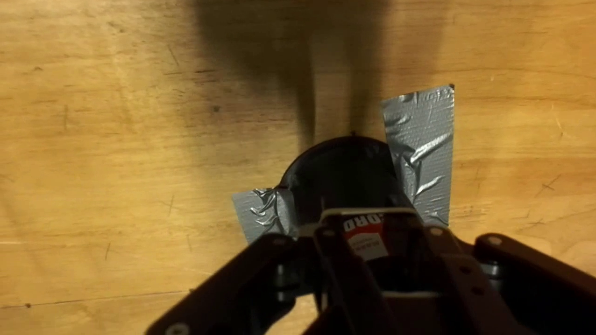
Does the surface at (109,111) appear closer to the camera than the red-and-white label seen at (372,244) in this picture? No
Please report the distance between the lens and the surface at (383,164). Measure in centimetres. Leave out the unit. 23.3
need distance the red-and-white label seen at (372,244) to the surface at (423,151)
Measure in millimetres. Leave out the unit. 136
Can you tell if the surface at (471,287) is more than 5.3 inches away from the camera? No
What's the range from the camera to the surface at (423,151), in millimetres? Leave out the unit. 249
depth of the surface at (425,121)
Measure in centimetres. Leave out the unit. 23.7
